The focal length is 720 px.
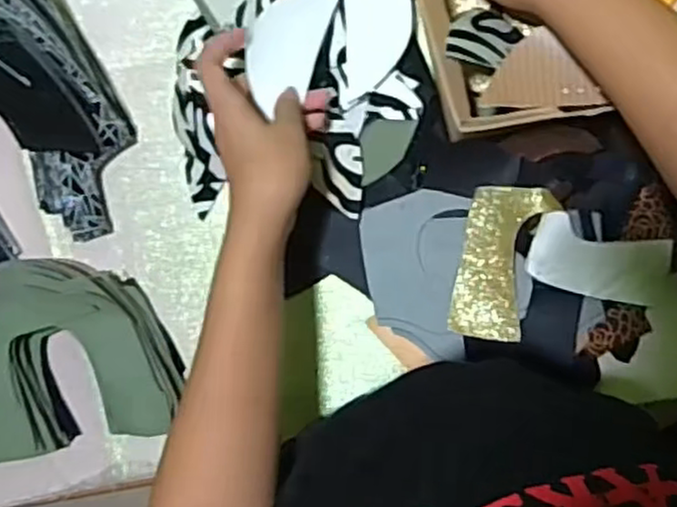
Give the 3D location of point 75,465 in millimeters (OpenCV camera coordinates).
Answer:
(-220, 182, 606)

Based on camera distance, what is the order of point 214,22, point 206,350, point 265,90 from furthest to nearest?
point 214,22, point 265,90, point 206,350

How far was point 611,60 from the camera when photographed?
0.39 m

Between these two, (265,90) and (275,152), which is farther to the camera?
(265,90)

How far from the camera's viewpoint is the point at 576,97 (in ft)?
1.48

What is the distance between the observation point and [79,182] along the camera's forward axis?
1.886 feet

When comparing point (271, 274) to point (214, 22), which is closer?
point (271, 274)

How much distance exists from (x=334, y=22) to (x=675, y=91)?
257 millimetres

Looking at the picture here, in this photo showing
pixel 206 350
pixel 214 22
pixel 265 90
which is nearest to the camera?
pixel 206 350

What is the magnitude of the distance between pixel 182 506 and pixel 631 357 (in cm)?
35.5

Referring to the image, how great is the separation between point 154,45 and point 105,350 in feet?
0.77

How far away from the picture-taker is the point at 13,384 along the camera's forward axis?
1.859 feet

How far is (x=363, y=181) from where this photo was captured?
0.54 m

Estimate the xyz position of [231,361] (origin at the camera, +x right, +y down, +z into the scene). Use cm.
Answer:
(-6.3, 6.6, 42.8)

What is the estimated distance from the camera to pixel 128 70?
1.911ft

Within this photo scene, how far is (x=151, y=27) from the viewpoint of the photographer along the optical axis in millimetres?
577

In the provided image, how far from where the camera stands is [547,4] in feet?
1.38

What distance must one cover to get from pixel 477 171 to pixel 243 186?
17.9 cm

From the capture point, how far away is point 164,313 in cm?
58.6

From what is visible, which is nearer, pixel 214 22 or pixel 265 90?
pixel 265 90

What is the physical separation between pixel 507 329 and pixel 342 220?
151 millimetres

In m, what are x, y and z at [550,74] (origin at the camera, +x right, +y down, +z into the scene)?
(0.134, -0.110, 0.458)

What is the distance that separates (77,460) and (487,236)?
39.0 centimetres
